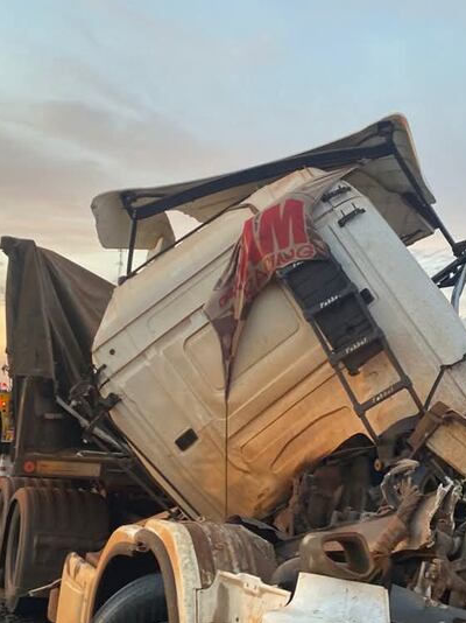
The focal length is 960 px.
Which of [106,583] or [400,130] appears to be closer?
[106,583]

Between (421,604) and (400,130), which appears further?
(400,130)

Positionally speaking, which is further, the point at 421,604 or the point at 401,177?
the point at 401,177

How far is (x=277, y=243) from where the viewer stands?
5709mm

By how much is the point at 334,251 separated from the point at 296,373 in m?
0.77

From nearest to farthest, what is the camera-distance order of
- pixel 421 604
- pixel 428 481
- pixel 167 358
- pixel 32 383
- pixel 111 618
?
pixel 421 604 < pixel 111 618 < pixel 428 481 < pixel 167 358 < pixel 32 383

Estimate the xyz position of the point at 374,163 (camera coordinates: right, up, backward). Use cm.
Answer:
(96, 99, -647)

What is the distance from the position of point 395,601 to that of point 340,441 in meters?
2.35

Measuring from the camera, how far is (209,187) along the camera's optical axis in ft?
22.0

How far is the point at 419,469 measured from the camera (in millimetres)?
5062

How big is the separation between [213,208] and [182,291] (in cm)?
88

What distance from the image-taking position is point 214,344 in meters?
5.95

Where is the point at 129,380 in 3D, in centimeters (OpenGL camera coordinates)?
(-67, -45, -631)

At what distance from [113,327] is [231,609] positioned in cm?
298

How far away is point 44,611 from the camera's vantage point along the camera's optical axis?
810cm

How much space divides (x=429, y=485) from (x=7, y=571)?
432cm

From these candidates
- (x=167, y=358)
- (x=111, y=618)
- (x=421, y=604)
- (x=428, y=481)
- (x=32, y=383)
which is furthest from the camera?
(x=32, y=383)

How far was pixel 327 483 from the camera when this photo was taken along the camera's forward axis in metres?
5.62

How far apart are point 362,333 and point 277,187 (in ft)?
4.03

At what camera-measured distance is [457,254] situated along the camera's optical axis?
279 inches

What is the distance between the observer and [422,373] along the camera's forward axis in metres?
5.50

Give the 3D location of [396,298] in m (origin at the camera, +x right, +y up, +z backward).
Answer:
(0.97, 0.08, -5.66)

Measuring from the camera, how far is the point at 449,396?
5.49 meters
